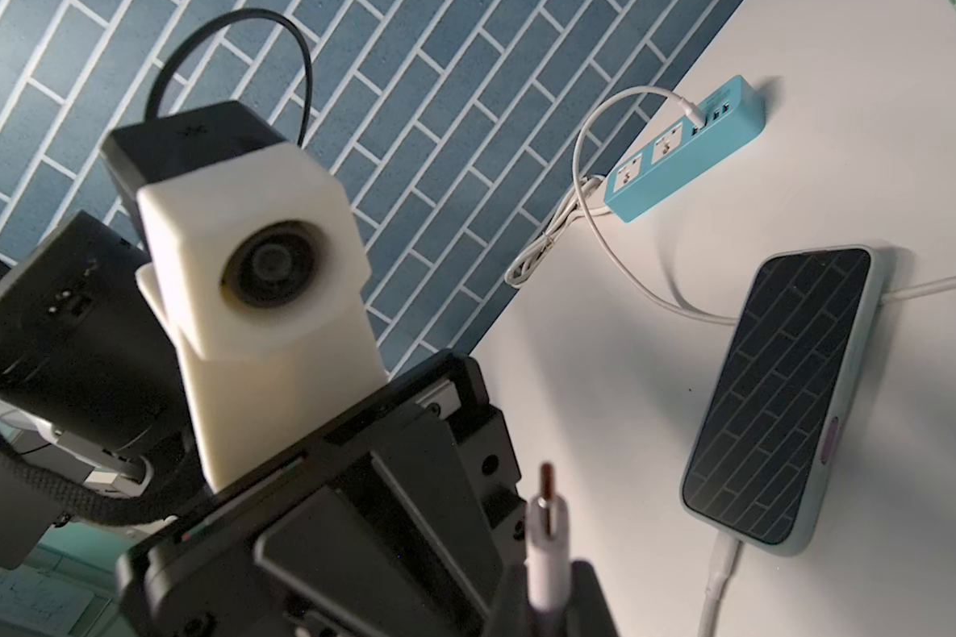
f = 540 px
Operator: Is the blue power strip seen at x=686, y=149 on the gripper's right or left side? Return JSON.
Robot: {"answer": "right"}
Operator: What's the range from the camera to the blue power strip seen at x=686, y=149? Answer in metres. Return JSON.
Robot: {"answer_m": 0.464}
